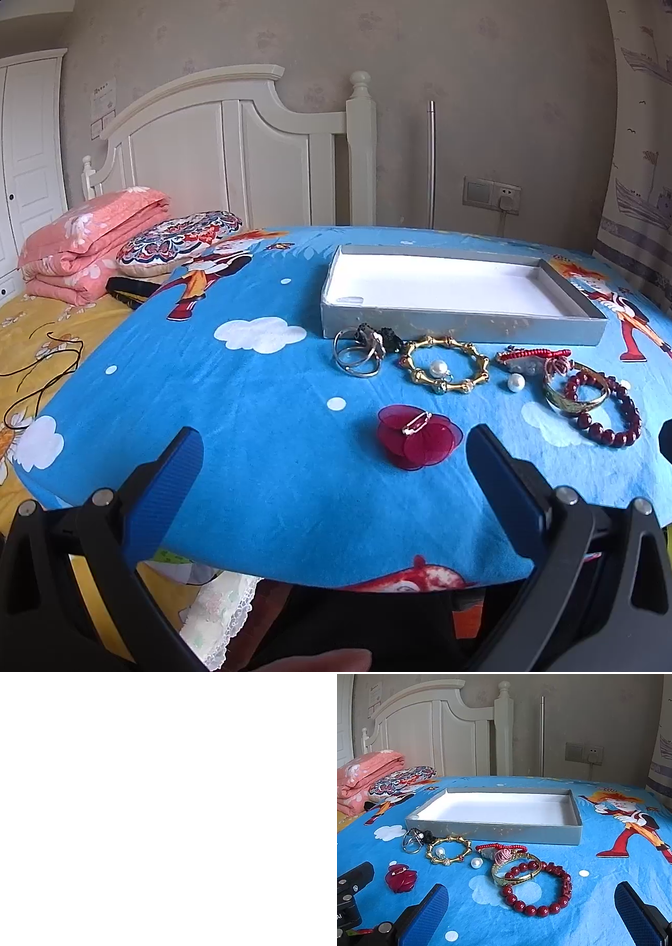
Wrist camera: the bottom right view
Question: In terms of distance from the camera, by what margin does point [655, 787] exceed the grey tray at [495, 831], in centimeters? Use a full sentence.
Answer: Relative to the grey tray at [495, 831], point [655, 787] is further back by 23 centimeters.

Question: I want to know how far point [569, 804] is from the camera. Measure in centimeters. Use a full sentence.
Answer: Point [569, 804] is at a depth of 39 centimeters.

Question: Which object, point [606, 807] or point [426, 685], has more distance to the camera? Use a full sentence.
Answer: In terms of distance to the camera, between point [606, 807] and point [426, 685] the larger belongs to point [426, 685].

Question: Please determine whether point [520, 900] is closer to the camera than point [411, 726]. Return a boolean.
Answer: true

Question: How far is point [426, 685] to the grey tray at [495, 831], in centimeters? Use a full sentence.
Answer: Point [426, 685] and the grey tray at [495, 831] are 116 centimeters apart.

Question: Please report the distance between the lens and point [404, 705]. Measure in centimeters. Use a full sentence.
Answer: Point [404, 705] sits 114 centimeters from the camera.

Question: Estimate the real-world distance between point [411, 726] and point [569, 804]. Measure in centimeters. Use a full sentence.
Answer: A straight line from point [411, 726] to point [569, 804] would be 124 centimeters long.

Question: What's the distance between point [520, 900] and point [606, 807], in centimeters? Use a full sentence.
Answer: Measured point to point, point [520, 900] and point [606, 807] are 32 centimeters apart.

